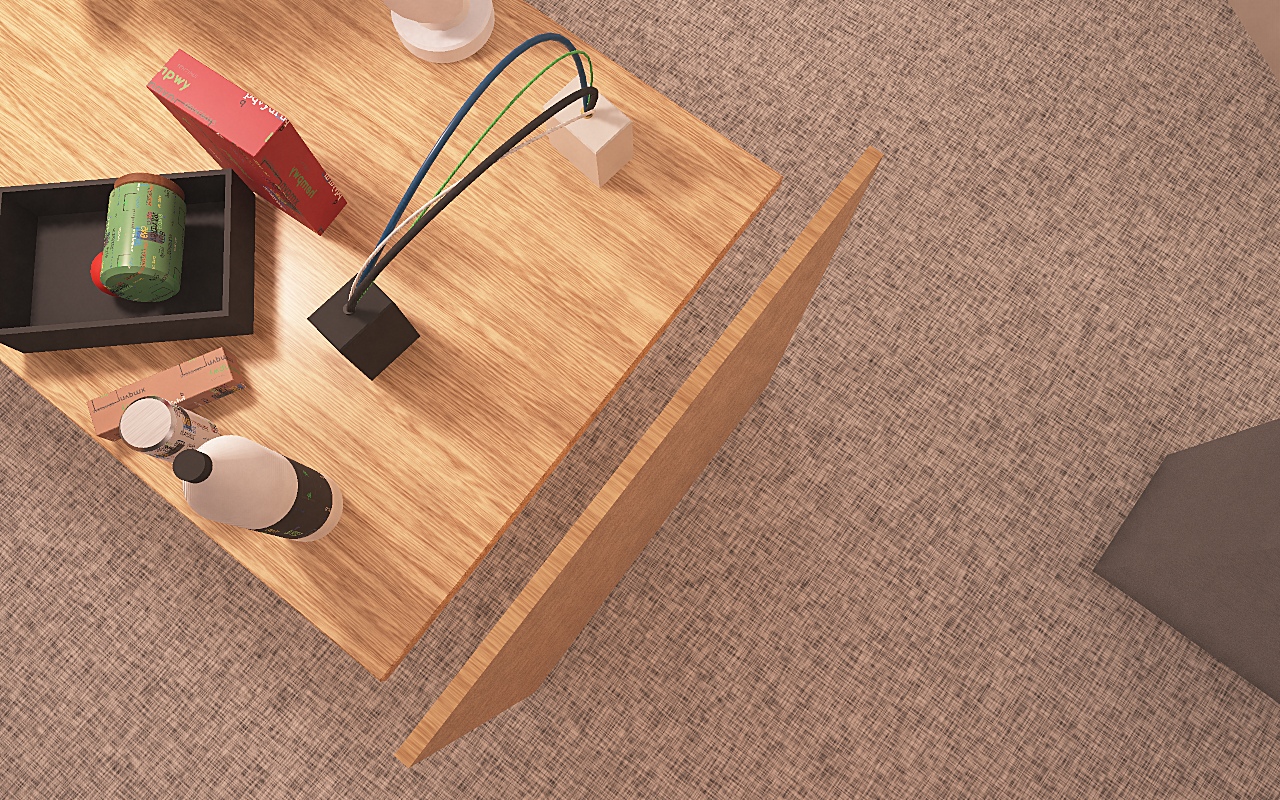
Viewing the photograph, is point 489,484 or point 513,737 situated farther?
point 513,737

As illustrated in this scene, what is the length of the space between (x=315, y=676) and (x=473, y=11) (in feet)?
4.636

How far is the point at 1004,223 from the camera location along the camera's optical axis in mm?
2225

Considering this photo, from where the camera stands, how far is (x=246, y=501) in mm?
916

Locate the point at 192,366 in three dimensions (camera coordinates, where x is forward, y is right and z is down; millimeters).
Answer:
(1164, -563, -42)

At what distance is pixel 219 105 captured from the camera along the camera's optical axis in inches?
41.34

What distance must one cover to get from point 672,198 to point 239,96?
0.544m

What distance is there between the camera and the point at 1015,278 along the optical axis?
86.27 inches

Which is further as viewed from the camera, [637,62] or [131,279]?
[637,62]

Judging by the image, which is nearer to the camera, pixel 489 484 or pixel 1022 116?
pixel 489 484

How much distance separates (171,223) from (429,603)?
568 millimetres

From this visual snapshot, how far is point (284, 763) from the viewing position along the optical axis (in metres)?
1.947

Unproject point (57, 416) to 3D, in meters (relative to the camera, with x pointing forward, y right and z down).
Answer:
(2.128, -1.340, 0.038)

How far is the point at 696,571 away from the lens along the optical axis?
203.5cm

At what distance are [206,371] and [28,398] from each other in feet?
4.291

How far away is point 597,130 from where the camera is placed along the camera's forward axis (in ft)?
3.850

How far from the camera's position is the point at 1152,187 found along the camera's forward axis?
2.244m
